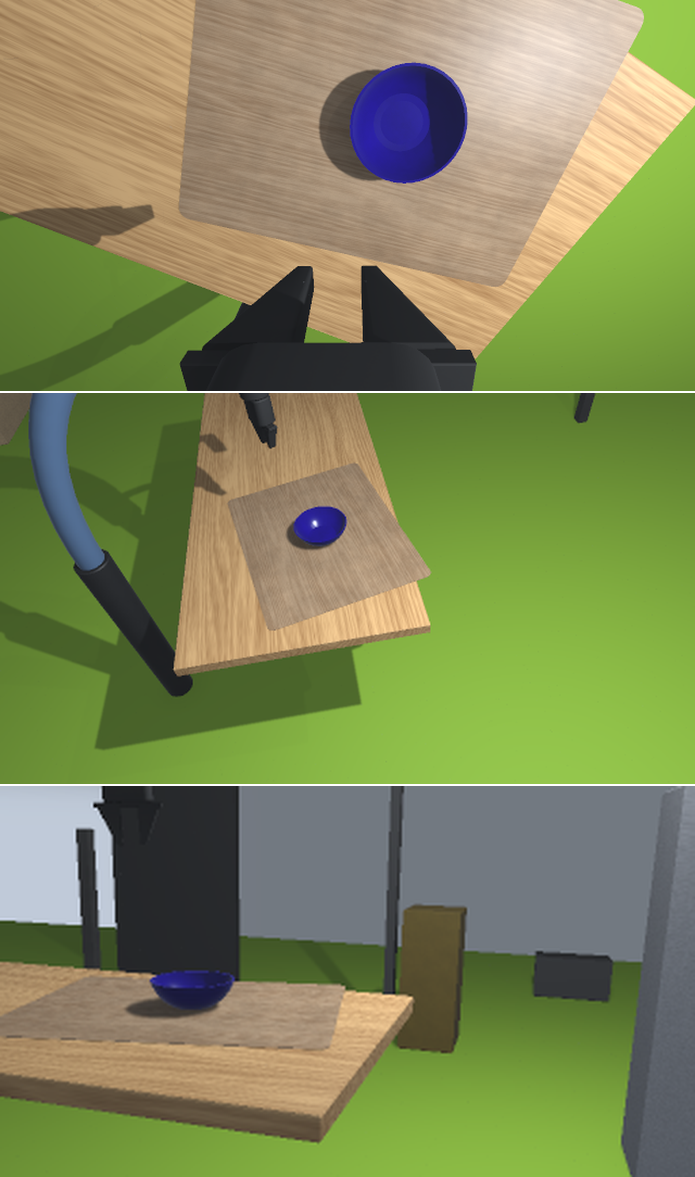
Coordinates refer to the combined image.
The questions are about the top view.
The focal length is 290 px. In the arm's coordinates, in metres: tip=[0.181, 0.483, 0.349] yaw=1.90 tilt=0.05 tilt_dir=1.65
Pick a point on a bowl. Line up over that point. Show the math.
Bowl: at (408, 123)
Where the gripper would land: (338, 161)
Gap right in the image ≈ 0.088 m
Gap up in the image ≈ 0.047 m
Image right, in the arm's axes = (cos(yaw), sin(yaw)) = (cos(1.90), sin(1.90)) = (-0.323, 0.946)
Image up, in the arm's axes = (-sin(yaw), cos(yaw)) = (-0.946, -0.323)
Move = gap right * image right + gap up * image up = 0.088 * (-0.323, 0.946) + 0.047 * (-0.946, -0.323) = (-0.073, 0.068) m
New position = tip + move = (0.181, 0.483) + (-0.073, 0.068) = (0.108, 0.551) m
Distance to move = sqrt((-0.073)^2 + 0.068^2) = 0.100 m
Lined up to begin with (within 0.02 m)? 0.100 >= 0.02, so no
